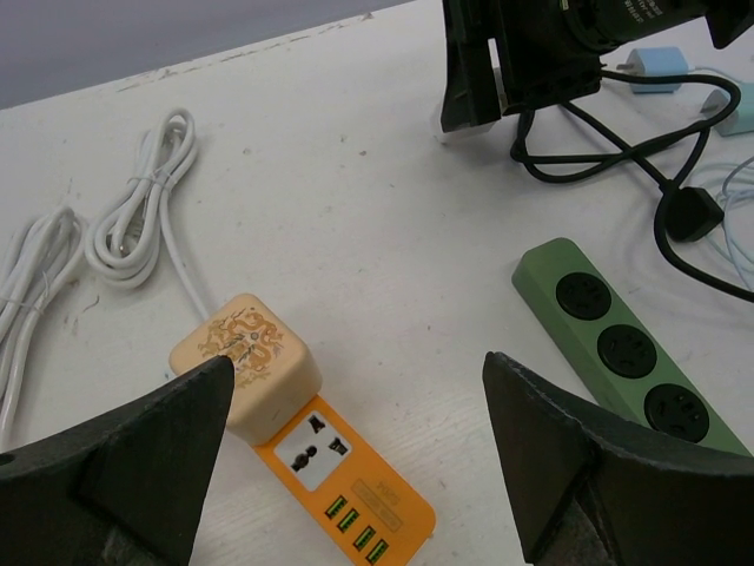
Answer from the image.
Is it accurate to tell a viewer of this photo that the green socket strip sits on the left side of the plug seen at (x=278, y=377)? No.
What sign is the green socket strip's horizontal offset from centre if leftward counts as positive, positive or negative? Negative.
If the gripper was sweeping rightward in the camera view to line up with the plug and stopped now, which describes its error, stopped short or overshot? Overshot.
